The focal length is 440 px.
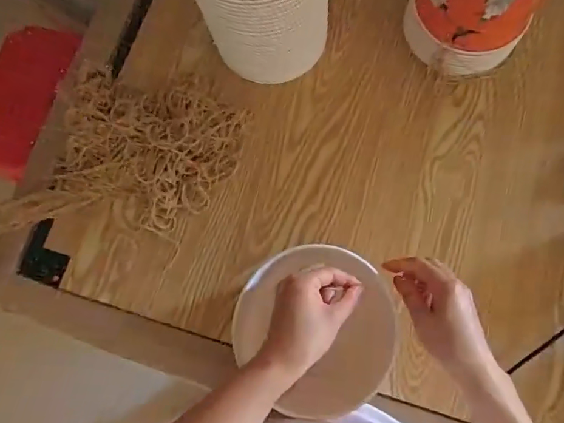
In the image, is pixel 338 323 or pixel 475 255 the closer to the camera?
pixel 338 323

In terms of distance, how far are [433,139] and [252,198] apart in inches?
10.49

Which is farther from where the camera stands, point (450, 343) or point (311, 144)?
point (311, 144)

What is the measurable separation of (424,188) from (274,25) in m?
0.297

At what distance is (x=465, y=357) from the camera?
38.5 centimetres

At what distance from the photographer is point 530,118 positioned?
1.941 ft

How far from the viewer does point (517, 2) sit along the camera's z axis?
1.635 ft

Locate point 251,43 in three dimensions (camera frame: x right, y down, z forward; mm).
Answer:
(-40, -225, 573)

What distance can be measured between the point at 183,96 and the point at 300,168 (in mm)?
190

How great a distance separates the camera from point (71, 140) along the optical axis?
1.986 ft

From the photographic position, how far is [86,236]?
0.612 m

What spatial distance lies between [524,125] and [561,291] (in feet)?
0.757

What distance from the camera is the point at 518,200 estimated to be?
58.2 centimetres

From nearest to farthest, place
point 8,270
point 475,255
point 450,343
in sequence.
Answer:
point 450,343 → point 475,255 → point 8,270

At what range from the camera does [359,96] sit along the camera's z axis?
61.6 centimetres

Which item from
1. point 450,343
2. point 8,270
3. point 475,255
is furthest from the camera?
point 8,270

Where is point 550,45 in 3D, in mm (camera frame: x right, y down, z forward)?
(405, -250, 608)

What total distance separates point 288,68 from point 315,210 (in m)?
0.204

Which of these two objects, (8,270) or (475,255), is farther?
(8,270)

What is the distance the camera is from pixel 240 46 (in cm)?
57.6

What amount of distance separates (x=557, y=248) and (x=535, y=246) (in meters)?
0.029

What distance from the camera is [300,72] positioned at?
2.038 feet

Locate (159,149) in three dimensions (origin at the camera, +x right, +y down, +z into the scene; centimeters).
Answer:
(-15.9, -8.2, 58.3)
